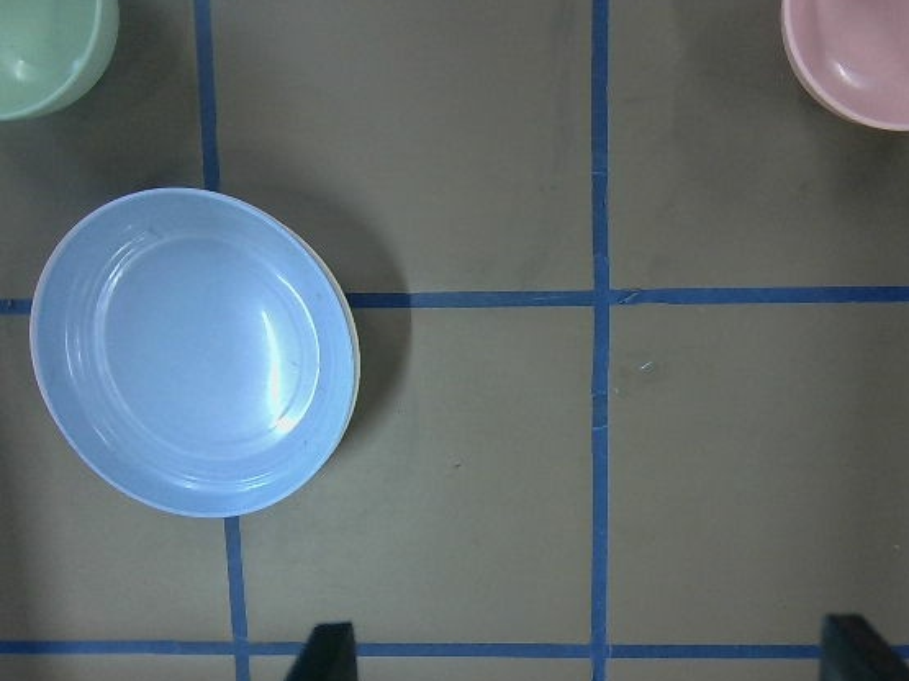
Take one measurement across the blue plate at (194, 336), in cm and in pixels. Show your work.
Actual size ~ 20.2 cm
Edge pixels: (72, 230), (314, 472)
Apparent size = sqrt((314 - 72)**2 + (472 - 230)**2) = 342 px
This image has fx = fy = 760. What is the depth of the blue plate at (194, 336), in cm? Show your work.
Depth = focal length * actual size / apparent size = 760 * 20.2 / 342 = 44.9 cm
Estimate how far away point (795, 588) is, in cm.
50.6
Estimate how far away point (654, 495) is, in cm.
49.9
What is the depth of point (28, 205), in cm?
48.9
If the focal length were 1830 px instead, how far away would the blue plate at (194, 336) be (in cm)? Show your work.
Depth = focal length * actual size / apparent size = 1830 * 20.2 / 342 = 108.1 cm
